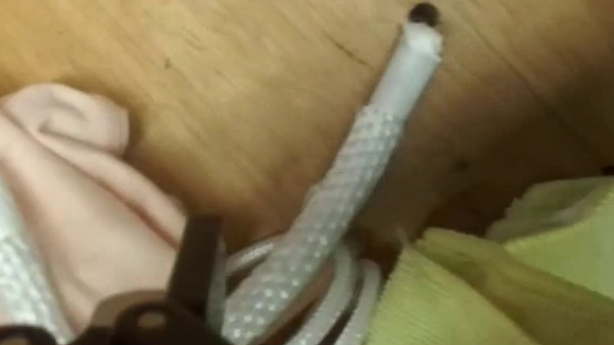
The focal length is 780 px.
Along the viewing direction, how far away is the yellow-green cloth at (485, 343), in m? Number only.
0.188
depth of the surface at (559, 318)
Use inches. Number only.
7.3
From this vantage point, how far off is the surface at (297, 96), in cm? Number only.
25.3
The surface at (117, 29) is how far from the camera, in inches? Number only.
9.9
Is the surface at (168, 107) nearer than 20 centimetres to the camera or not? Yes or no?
No.
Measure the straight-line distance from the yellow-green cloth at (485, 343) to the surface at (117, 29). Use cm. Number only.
15.1
